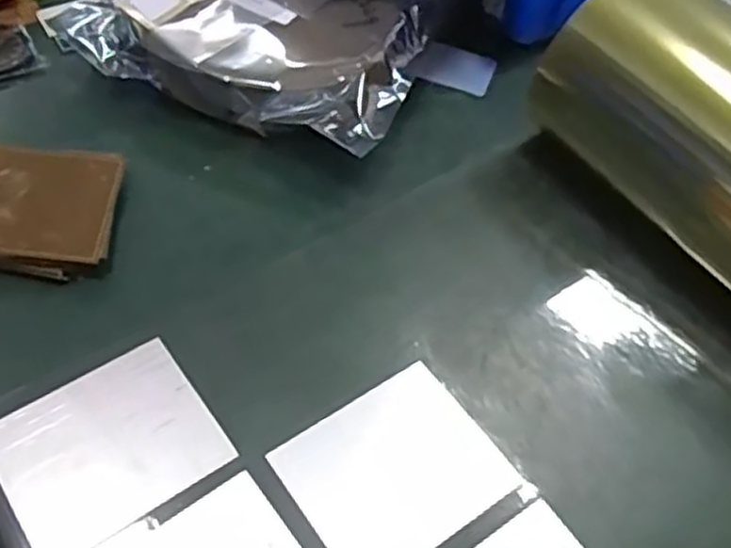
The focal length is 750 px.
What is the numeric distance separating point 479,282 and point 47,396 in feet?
0.789

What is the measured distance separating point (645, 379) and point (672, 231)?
0.135 metres

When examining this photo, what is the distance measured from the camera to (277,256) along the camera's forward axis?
1.407 feet

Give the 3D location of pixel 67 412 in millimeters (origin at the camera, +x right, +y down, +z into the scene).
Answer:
(-148, 69, 357)

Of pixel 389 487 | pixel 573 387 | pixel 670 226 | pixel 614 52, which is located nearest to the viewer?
pixel 389 487

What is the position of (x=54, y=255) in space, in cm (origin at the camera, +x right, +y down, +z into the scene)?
(-17.1, -1.0, 39.6)

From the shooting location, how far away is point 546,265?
1.482 feet

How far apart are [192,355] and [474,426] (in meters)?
0.149

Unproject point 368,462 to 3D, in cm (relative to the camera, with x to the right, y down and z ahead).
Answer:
(0.1, 9.3, 36.8)

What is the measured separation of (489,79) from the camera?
0.553m

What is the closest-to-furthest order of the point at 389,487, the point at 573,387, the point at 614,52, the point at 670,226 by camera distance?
1. the point at 389,487
2. the point at 573,387
3. the point at 614,52
4. the point at 670,226

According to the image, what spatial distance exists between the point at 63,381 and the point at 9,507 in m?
0.065

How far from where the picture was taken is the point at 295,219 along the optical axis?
44.7 centimetres

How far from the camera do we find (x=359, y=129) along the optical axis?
47.1cm

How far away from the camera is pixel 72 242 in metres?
0.410

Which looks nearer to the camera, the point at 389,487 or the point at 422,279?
the point at 389,487

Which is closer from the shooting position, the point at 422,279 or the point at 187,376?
the point at 187,376

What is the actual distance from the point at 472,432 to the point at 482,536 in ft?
0.168

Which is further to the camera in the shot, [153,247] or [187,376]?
[153,247]

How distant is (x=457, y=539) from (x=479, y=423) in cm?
6.0

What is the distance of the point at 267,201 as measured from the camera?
45.3 cm

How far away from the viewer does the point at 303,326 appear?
1.333 ft

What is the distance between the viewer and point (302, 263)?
429 mm
